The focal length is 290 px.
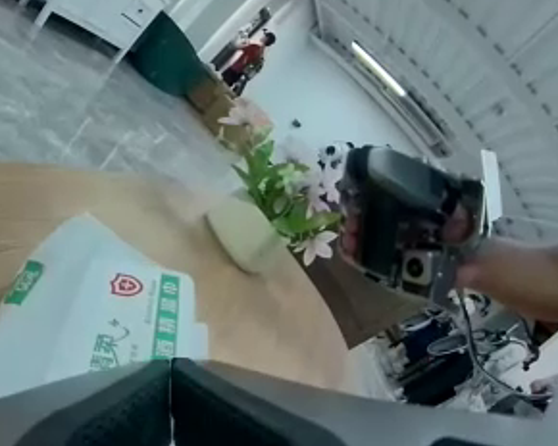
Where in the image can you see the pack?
[87,308]

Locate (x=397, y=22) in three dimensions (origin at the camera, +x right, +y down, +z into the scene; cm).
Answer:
(183.0, -271.6, 372.3)

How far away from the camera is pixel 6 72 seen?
81.8 centimetres

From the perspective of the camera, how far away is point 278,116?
5.519 metres

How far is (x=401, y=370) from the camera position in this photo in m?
4.144

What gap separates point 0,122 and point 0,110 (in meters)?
0.079

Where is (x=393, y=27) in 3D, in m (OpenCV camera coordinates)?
(1.843, -2.758, 3.924)

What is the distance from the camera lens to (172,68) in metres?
2.827

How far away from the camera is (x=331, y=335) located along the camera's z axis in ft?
2.003

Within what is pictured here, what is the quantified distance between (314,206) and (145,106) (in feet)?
7.337

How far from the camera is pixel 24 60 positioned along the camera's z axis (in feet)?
3.230

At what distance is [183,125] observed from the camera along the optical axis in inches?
106.80

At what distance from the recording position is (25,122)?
2.549 feet

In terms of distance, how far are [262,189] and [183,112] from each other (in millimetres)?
3222

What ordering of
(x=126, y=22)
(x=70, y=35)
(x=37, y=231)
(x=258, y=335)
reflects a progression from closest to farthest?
(x=37, y=231)
(x=258, y=335)
(x=70, y=35)
(x=126, y=22)

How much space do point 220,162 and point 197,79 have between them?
130.7 centimetres

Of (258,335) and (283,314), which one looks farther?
(283,314)

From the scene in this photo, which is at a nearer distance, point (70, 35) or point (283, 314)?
point (283, 314)
